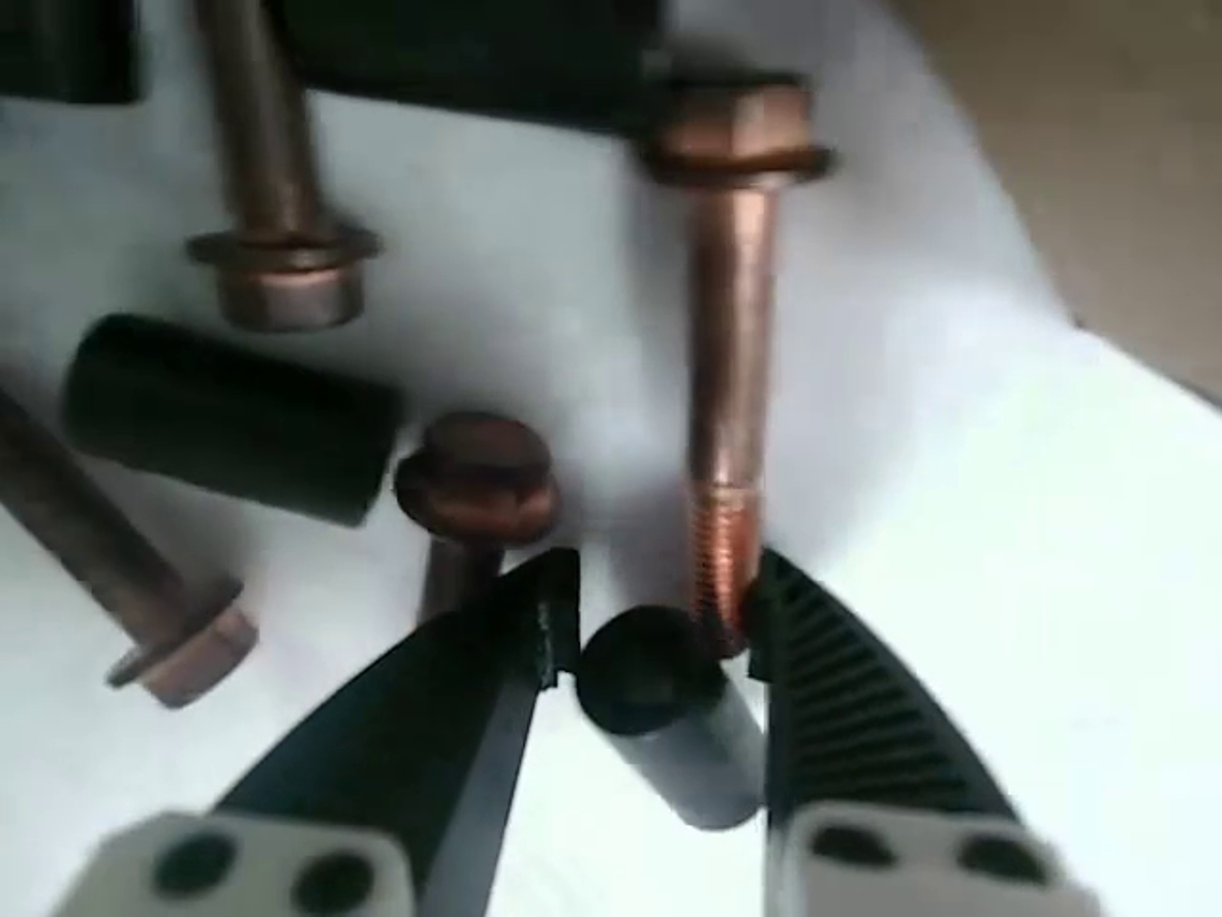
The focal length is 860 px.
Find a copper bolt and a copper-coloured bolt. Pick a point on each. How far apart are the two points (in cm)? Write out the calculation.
Copper bolt: at (291, 258), depth: about 9.4 cm
Copper-coloured bolt: at (478, 486), depth: about 10.6 cm
Offset across the image: about 3.1 cm
Depth offset = 10.6 - 9.4 = 1.2 cm
Straight-line distance = sqrt(offset across the image^2 + depth offset^2) = sqrt(3.1^2 + 1.2^2) = 3.3 cm
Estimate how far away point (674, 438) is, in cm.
11.6
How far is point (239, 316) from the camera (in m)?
0.098
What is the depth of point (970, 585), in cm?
12.4
